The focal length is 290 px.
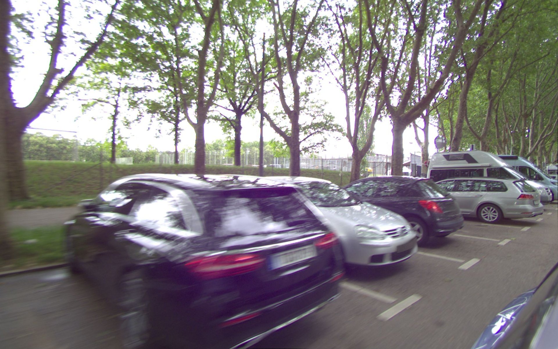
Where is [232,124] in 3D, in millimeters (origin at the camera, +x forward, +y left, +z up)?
(30089, 4466, 4656)

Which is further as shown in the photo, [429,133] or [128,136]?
[429,133]

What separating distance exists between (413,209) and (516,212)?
497cm

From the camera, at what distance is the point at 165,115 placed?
23.4m

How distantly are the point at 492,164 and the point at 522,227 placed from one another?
20.4ft

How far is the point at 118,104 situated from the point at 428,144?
3183 cm

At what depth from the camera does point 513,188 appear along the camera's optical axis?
8828 millimetres

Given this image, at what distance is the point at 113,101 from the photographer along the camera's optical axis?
2686 cm

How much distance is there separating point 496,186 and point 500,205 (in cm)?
64

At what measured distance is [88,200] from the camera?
386cm

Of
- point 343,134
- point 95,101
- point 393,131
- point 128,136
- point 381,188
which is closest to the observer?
point 381,188

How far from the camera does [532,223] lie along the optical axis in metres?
8.70

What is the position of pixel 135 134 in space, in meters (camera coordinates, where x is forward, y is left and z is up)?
(27.49, 13.32, 3.34)

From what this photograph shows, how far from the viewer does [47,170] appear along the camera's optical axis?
14.6 m

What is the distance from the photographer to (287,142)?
744 inches

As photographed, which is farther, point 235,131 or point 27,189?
point 235,131

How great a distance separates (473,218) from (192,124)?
12796 millimetres

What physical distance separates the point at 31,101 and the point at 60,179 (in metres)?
4.58

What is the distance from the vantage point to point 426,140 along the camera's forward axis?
106ft

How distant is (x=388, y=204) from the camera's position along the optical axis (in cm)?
658

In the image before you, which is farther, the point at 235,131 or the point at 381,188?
the point at 235,131

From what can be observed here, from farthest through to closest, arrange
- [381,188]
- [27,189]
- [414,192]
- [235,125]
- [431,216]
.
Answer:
[235,125] → [27,189] → [381,188] → [414,192] → [431,216]

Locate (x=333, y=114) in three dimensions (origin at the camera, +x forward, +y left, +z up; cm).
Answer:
(3440, -690, 651)
